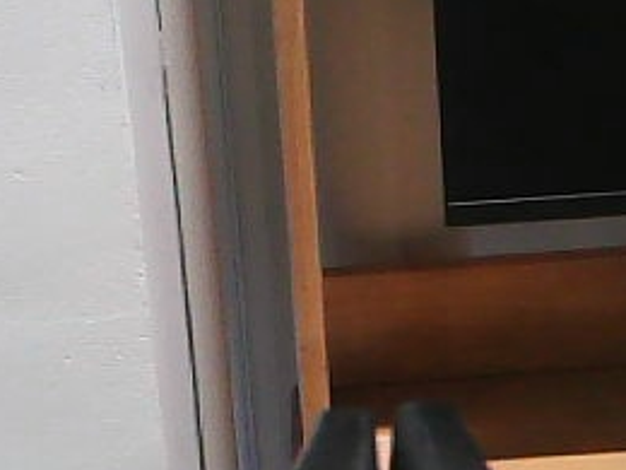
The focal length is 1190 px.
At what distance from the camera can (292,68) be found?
54.1 cm

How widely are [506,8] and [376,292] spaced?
27.2 cm

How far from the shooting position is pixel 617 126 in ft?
2.008

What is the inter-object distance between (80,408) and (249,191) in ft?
0.729

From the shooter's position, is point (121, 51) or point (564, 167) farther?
point (564, 167)

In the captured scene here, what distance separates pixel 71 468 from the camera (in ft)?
1.949

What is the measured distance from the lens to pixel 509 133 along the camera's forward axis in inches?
24.13

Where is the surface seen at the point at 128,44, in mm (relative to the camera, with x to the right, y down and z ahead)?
(-86, -89, 563)

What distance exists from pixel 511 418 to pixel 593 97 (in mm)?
245

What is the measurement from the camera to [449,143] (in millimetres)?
612

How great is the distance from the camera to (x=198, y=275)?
703mm

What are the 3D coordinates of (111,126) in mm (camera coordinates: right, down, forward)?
(-91, -49, 549)

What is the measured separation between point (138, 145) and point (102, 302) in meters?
0.076

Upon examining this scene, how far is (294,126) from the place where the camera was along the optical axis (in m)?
0.550

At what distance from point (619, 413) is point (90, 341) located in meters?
0.353

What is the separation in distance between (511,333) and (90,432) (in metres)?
0.340

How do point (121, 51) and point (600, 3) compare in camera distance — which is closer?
point (121, 51)

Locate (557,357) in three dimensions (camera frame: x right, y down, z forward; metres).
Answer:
(0.171, 0.086, 0.827)

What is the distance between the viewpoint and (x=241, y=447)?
2.515ft

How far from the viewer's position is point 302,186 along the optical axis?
0.557 m
